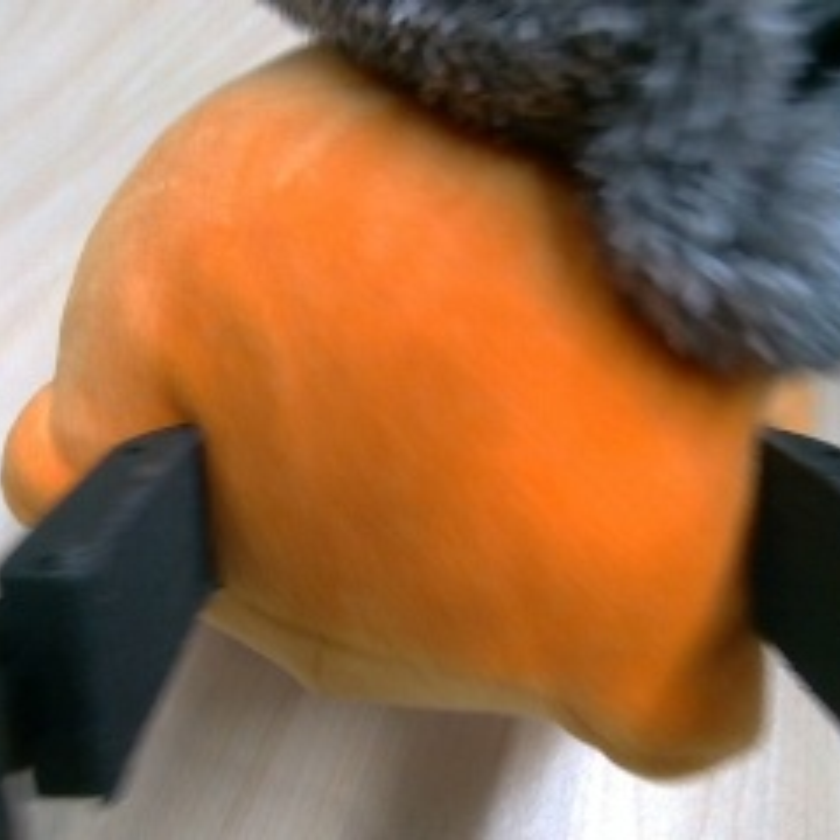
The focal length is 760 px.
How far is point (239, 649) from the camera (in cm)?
16.0
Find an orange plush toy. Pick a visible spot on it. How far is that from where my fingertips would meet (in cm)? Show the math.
Where the fingertips would meet: pixel (467, 470), depth: about 11.4 cm
Orange plush toy: pixel (348, 306), depth: about 8.1 cm
Ahead = object depth - fingertip depth = 8.1 - 11.4 = -3.3 cm
Right of the fingertips: about -1.5 cm
Down from the fingertips: about -2.0 cm
Straight-line distance = sqrt(ahead^2 + right^2 + down^2) = sqrt((-3.3)^2 + (-1.5)^2 + (-2.0)^2) = 4.1 cm
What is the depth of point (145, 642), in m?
0.075
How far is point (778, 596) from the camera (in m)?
0.085
